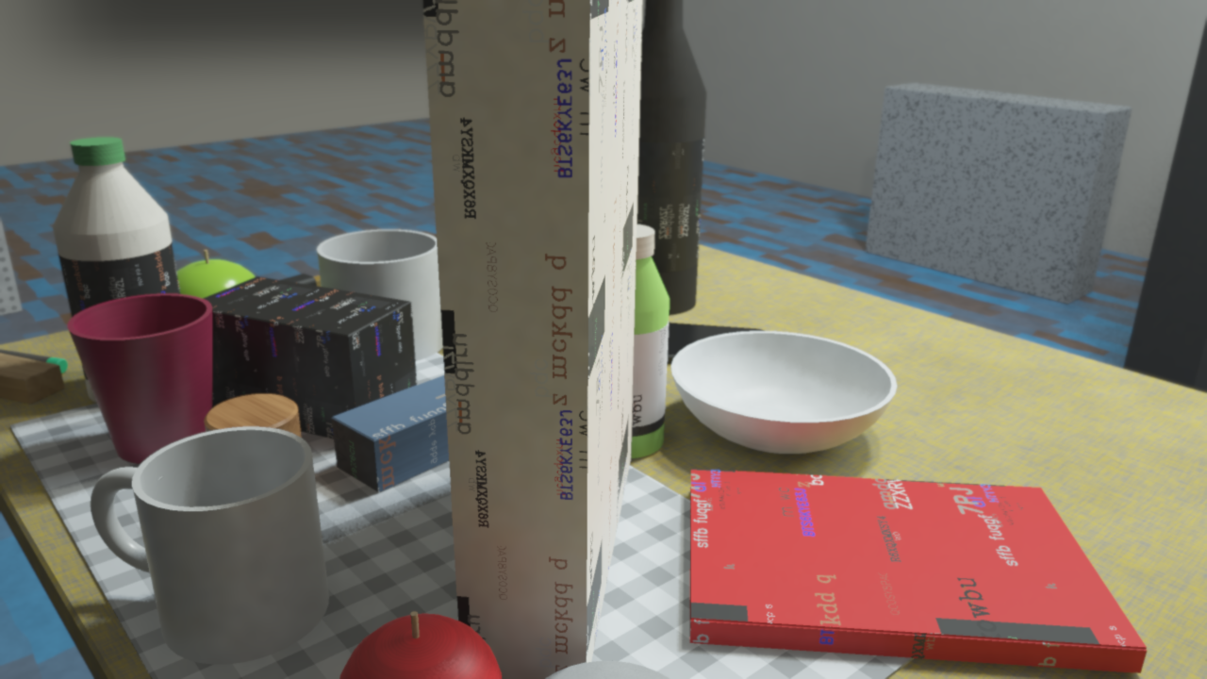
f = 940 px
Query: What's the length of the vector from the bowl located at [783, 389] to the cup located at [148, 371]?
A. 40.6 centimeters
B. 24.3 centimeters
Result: A
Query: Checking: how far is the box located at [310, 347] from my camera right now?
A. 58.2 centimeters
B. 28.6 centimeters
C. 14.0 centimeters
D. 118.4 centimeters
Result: A
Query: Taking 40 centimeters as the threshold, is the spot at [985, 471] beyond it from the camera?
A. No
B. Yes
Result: B
